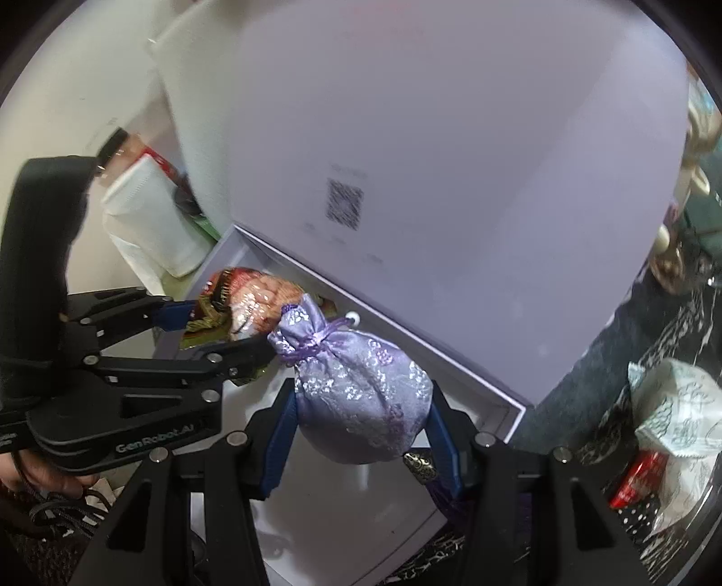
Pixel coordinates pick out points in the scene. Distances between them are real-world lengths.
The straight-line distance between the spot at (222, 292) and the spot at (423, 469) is 150 mm.
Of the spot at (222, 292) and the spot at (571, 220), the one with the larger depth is the spot at (222, 292).
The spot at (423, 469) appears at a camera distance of 112 mm.
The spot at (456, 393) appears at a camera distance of 157 mm.
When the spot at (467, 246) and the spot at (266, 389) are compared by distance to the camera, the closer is the spot at (467, 246).
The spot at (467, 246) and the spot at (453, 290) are 19 mm apart.
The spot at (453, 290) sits 104 mm from the camera.
